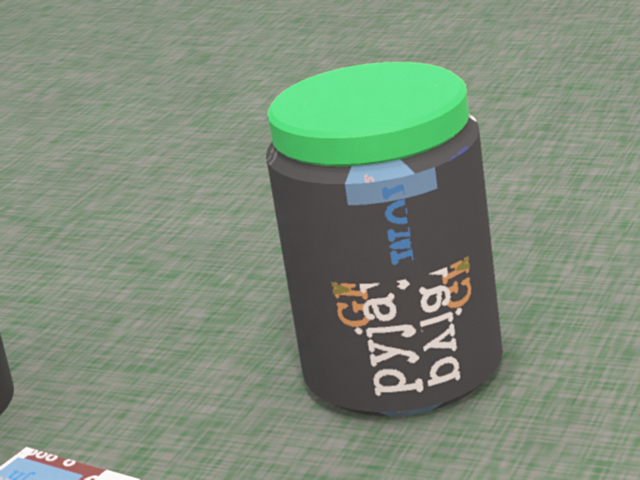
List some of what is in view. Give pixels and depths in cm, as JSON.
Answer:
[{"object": "jar", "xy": [385, 237], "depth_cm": 62.4}]

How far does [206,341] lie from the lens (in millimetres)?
752

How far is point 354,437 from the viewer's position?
656 millimetres

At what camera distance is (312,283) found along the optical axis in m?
0.647

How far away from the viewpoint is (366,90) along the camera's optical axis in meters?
0.651

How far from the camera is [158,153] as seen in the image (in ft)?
3.245

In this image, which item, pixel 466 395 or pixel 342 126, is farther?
pixel 466 395

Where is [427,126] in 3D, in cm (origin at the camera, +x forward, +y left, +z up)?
(61.5, -4.2, 4.4)

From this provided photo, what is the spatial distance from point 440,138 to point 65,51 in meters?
0.654

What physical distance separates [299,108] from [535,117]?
1.119ft

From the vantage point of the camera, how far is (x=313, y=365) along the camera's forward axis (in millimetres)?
671

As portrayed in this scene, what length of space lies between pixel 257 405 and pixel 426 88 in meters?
0.160

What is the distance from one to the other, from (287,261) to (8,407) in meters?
0.158

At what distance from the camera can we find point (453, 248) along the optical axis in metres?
0.637

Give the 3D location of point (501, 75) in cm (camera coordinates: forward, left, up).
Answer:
(102.9, -11.9, 10.8)

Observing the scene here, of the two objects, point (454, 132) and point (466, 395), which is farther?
point (466, 395)

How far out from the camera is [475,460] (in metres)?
0.627

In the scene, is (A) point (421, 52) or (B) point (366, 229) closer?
(B) point (366, 229)
